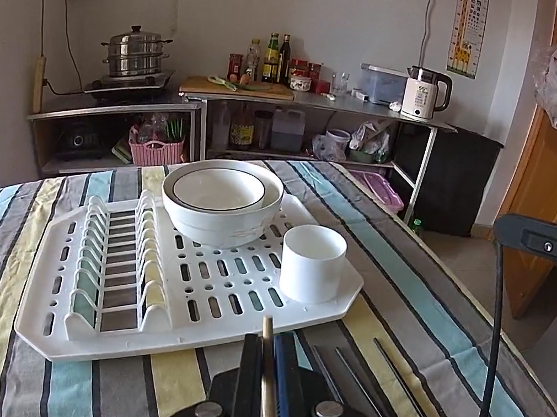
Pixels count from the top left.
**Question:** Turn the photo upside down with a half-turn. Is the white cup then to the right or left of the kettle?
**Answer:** right

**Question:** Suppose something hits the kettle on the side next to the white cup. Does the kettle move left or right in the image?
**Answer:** right

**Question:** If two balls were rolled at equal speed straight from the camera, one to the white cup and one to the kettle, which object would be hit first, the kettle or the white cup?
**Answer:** the white cup

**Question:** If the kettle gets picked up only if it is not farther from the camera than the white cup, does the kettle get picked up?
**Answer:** no

